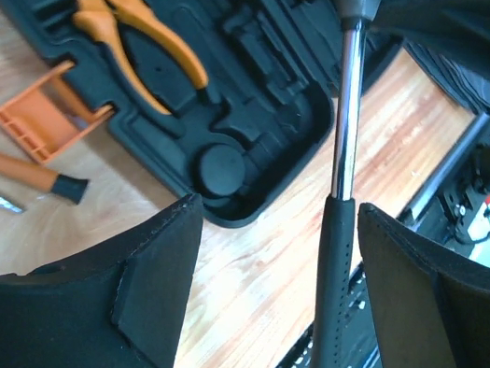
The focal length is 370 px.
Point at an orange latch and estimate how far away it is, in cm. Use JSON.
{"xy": [47, 118], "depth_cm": 19.7}
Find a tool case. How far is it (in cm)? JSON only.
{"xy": [265, 36], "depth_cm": 26.8}
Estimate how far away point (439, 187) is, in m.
0.43
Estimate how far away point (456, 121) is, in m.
0.47
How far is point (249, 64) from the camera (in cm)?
26.4
